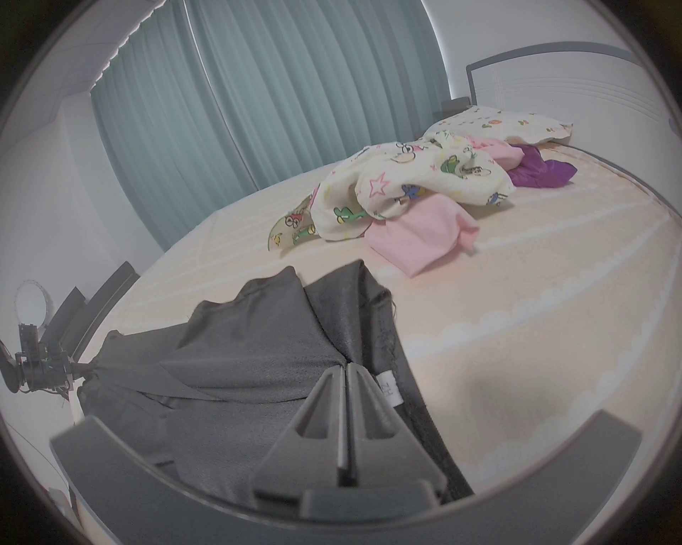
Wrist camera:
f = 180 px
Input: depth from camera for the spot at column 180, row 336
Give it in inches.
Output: 6.0 inches
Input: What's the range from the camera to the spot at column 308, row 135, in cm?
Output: 116.9 centimeters
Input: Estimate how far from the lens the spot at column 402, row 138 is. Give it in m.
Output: 1.196 meters
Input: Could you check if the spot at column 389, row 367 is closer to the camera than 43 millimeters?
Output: no
